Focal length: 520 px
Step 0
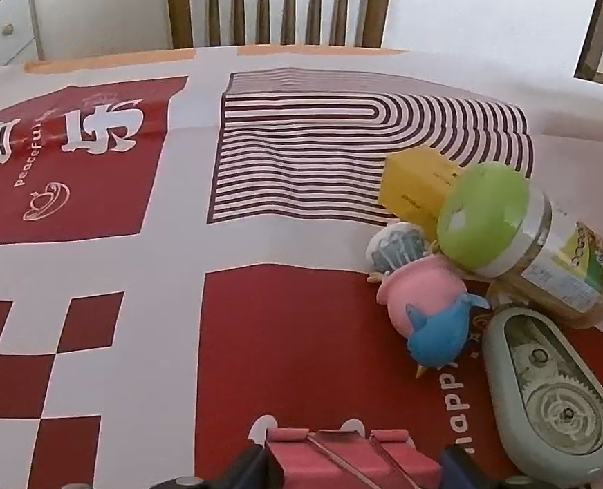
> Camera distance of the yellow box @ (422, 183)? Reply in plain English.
The yellow box @ (422, 183) lies at roughly 25.4 centimetres from the camera.
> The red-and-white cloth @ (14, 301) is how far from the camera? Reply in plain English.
The red-and-white cloth @ (14, 301) is at a depth of 22.5 centimetres.
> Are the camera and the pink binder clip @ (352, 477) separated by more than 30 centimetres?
no
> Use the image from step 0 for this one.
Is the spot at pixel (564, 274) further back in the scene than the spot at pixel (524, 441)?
yes
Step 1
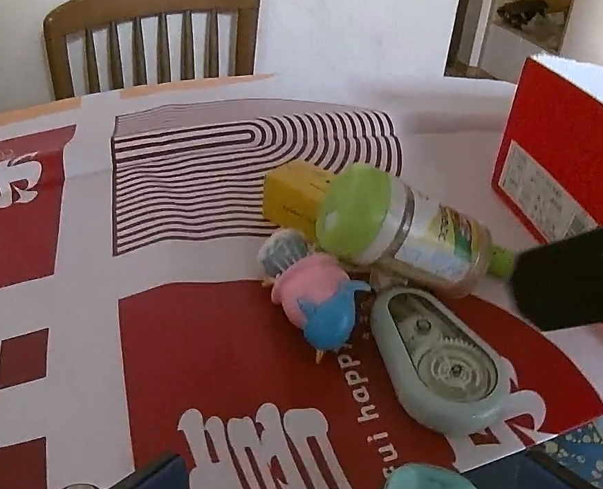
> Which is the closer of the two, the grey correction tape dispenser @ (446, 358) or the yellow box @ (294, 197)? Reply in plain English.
Measured from the camera, the closer of the grey correction tape dispenser @ (446, 358) and the yellow box @ (294, 197) is the grey correction tape dispenser.
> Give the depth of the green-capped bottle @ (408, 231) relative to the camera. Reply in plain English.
The green-capped bottle @ (408, 231) has a depth from the camera of 22.8 centimetres.
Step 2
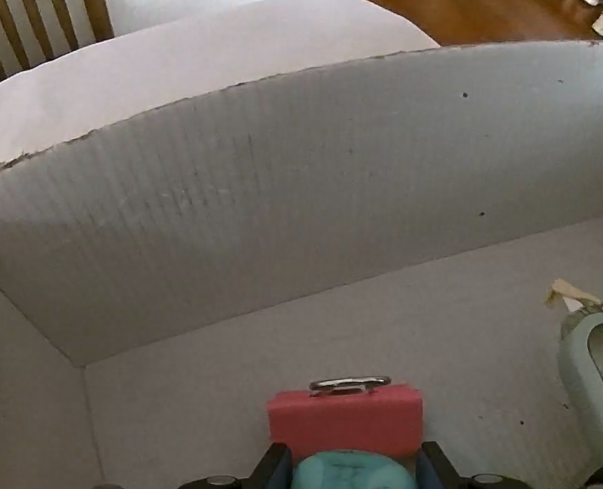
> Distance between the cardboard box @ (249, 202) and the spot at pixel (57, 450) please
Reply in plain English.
The real-world distance between the cardboard box @ (249, 202) and the spot at pixel (57, 450) is approximately 10.2 centimetres.
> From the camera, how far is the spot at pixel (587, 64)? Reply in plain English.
The distance from the camera to the spot at pixel (587, 64) is 14.9 centimetres.
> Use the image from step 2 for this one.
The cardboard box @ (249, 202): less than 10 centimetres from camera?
no
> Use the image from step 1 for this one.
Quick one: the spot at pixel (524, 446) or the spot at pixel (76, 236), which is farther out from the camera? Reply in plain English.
Seen from the camera, of the spot at pixel (76, 236) and the spot at pixel (524, 446) the further one is the spot at pixel (76, 236).
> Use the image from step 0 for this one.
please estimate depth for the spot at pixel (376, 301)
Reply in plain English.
The spot at pixel (376, 301) appears at a camera distance of 22.3 centimetres.
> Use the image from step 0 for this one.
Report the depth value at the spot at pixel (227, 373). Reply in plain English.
The camera is separated from the spot at pixel (227, 373) by 19.1 centimetres.
